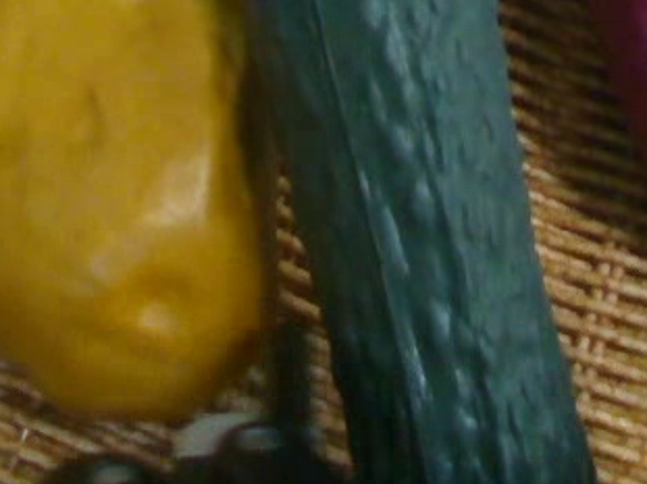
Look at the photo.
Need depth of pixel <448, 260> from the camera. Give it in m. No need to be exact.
The depth is 0.18 meters.
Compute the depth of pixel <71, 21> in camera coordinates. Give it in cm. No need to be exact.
I'd estimate 20 centimeters.
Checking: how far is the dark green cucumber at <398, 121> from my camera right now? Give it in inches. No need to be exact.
7 inches.
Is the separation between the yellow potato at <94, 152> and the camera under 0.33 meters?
Yep
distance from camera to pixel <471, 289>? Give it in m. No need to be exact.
I'd estimate 0.18 meters.
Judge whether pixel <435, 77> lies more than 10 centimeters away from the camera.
Yep
